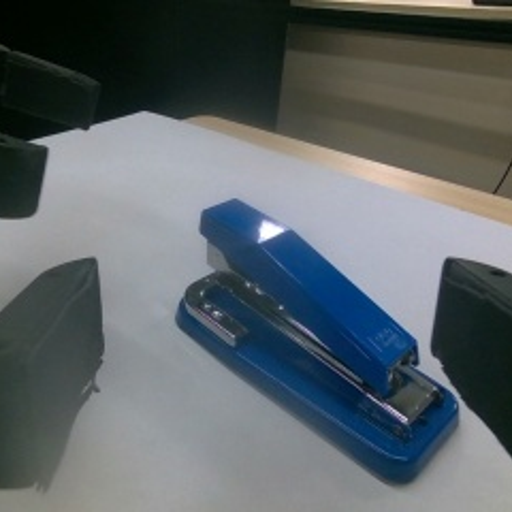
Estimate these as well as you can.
need width of the blue stapler located at [278, 314]
I need it in inches.
=> Around 2.3 inches
I'd like the real length of the blue stapler located at [278, 314], please. I need it in inches.
=> Around 5.0 inches
